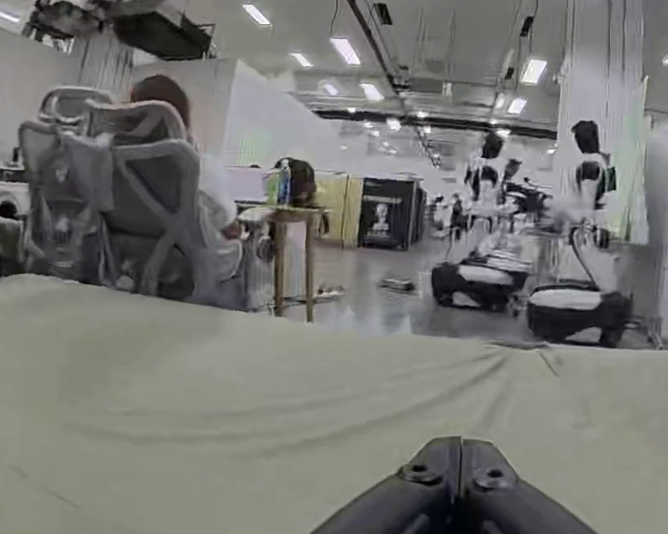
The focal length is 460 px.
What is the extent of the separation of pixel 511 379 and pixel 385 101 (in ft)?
26.159

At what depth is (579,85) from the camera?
5.124 metres

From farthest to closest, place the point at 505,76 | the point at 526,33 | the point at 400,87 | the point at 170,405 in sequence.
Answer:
the point at 400,87 > the point at 505,76 > the point at 526,33 > the point at 170,405

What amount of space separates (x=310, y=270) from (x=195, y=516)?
2.350 meters

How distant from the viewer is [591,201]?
8.408 feet

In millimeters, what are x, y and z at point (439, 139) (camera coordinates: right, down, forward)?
(1760, -2200, 7547)

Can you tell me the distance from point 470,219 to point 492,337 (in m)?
1.242

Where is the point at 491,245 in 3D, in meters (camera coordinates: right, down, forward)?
(1.431, -0.195, 4.002)

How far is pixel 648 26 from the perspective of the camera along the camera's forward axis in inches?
195.16

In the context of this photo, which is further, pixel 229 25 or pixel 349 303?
pixel 229 25

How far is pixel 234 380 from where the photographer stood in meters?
0.738

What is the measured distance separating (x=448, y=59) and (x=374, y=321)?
6.323 meters

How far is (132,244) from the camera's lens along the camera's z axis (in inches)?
53.97

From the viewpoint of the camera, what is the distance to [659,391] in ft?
2.208

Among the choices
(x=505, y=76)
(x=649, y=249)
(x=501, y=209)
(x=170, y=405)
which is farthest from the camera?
(x=505, y=76)

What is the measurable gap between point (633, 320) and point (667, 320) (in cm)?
35.8

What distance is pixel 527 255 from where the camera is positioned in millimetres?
3916

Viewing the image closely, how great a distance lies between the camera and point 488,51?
730.9 cm

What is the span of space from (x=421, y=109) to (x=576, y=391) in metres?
7.900

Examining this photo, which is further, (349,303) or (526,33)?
(526,33)

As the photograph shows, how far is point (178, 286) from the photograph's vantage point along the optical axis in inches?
56.65

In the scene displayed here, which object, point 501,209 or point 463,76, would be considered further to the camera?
point 463,76

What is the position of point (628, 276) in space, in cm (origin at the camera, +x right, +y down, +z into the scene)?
(231.6, 10.3, 312.2)
